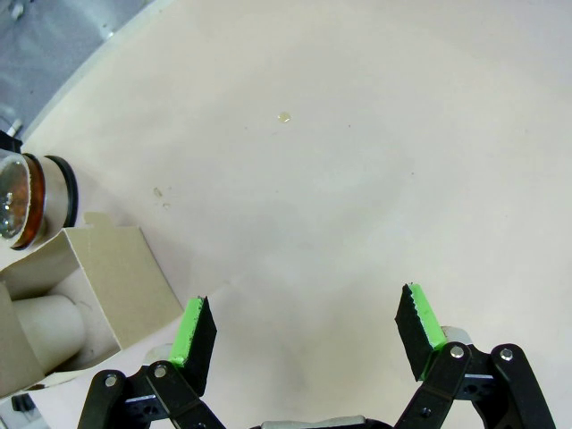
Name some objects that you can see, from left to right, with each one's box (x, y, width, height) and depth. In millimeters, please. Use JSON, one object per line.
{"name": "open cardboard box", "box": [0, 213, 182, 185], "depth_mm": 185}
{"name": "glass jar", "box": [0, 149, 46, 100], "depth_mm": 207}
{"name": "white cylinder", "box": [13, 295, 73, 79], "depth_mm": 220}
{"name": "white cylinder", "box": [35, 157, 35, 87], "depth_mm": 242}

